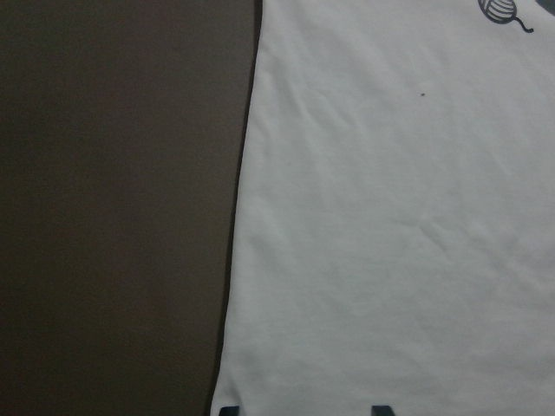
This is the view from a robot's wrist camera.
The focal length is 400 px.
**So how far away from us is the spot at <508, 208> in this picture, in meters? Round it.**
~0.23 meters

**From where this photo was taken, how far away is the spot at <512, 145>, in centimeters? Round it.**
~24 centimeters

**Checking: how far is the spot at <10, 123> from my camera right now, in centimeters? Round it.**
~17 centimeters

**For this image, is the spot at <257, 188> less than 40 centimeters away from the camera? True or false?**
true

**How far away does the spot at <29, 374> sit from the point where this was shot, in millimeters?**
~153 millimeters

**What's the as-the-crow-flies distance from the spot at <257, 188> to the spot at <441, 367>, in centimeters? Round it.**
~13 centimeters

